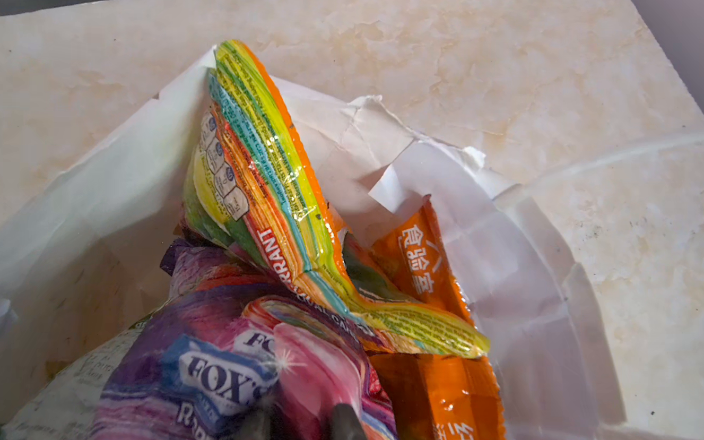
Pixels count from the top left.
- Which is further off, point x=74, y=246 or point x=571, y=133? Answer in JSON.
- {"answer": "point x=571, y=133"}
- Tell me the distance from the viewpoint to point x=584, y=48. (Unit: cm) A rough figure will do. Answer in JSON.
- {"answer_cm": 56}
- How far away does point x=299, y=380 sit from the point where this was shot (cm)? A rough figure will do. Answer in JSON.
- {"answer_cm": 10}
- hey which is further back, point x=252, y=72 or point x=359, y=26
Answer in JSON.
- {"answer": "point x=359, y=26"}
- Work out how far point x=687, y=127 is from the camera's viewpoint. (Unit: cm) A rough figure will do. Answer in JSON.
- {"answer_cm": 56}
- Based on this photo, what's the distance between point x=584, y=48 and point x=571, y=133 (cm)? A rough figure will do. Answer in JSON.
- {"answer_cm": 14}
